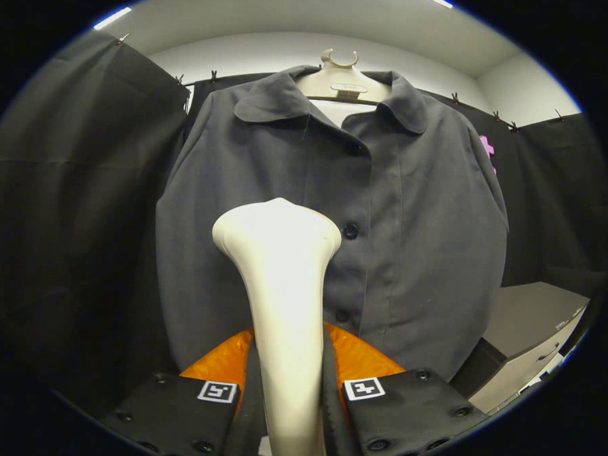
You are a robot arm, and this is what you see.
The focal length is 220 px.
(1) What depth would a depth sensor at the camera report for the point at (253,342)?
Solution: around 10.6 cm
(2) Report the depth value at the white garment steamer at pixel (280,279).
Solution: around 11.5 cm
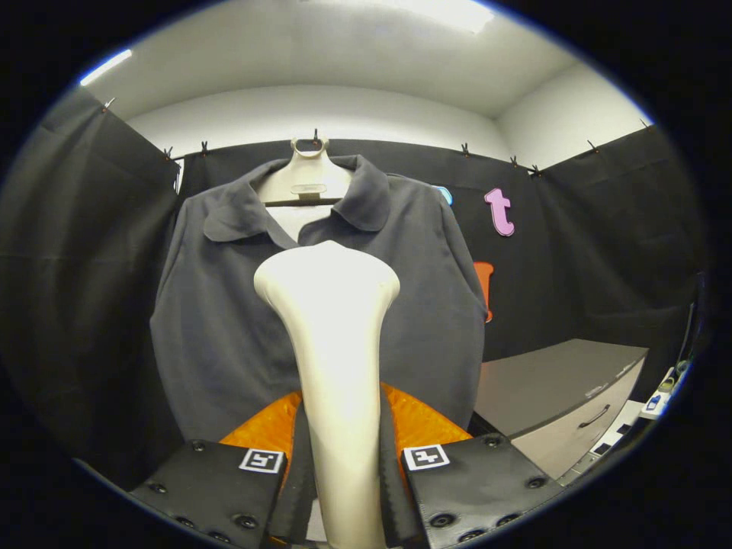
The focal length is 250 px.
(3) What depth would a depth sensor at the camera report for the cream-white garment steamer at pixel (331,320)?
Solution: around 12.0 cm
(4) Report the depth value at the dark grey collared shirt at pixel (217,328).
Solution: around 25.6 cm
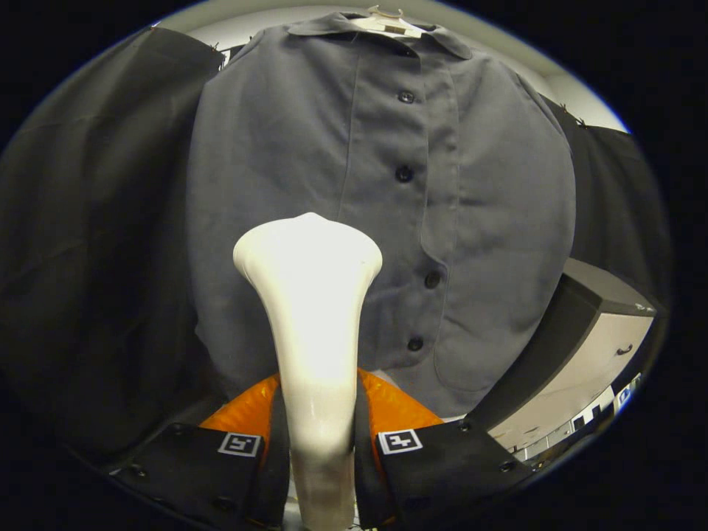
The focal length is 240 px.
(5) What depth would a depth sensor at the camera report for the steamer at pixel (308,324)?
Solution: around 11.1 cm
(6) Report the depth value at the shirt at pixel (301,147).
Solution: around 19.7 cm
